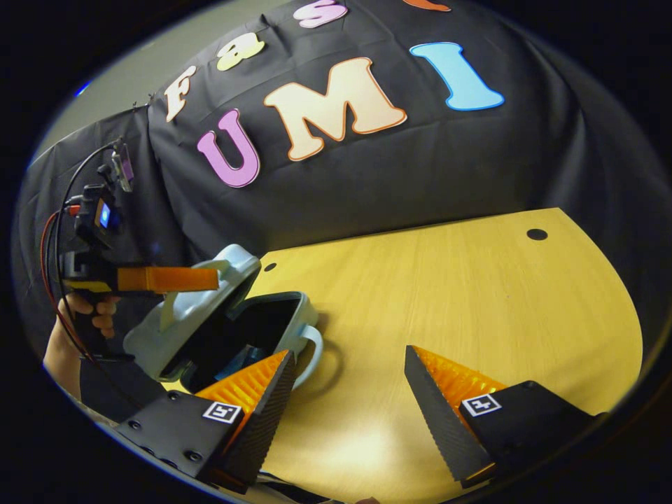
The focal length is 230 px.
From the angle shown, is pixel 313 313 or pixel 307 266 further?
pixel 307 266

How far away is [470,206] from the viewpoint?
589 millimetres

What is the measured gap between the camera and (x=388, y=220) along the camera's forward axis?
70.8cm

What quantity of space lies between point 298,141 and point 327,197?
23.3 cm

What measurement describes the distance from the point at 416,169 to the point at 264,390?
2.187 feet

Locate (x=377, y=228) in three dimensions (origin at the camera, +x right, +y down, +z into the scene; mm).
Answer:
(139, -90, 736)

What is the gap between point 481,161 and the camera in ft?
1.643

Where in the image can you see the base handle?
(313, 350)

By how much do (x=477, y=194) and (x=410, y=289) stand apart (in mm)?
408

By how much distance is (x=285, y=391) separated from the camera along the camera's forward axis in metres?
0.107

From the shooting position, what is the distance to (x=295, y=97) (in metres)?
0.551

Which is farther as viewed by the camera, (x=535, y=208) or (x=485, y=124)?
(x=535, y=208)

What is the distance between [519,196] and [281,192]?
0.804 metres

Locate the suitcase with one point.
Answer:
(206, 322)

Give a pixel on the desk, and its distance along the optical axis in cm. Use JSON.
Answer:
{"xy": [458, 294], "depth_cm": 38.6}

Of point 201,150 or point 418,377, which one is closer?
point 418,377

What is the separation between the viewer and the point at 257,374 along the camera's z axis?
0.106m

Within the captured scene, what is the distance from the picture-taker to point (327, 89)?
1.694 feet

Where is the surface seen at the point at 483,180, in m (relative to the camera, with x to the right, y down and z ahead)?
(0.434, -0.245, 0.532)

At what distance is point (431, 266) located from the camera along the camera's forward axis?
19.54 inches
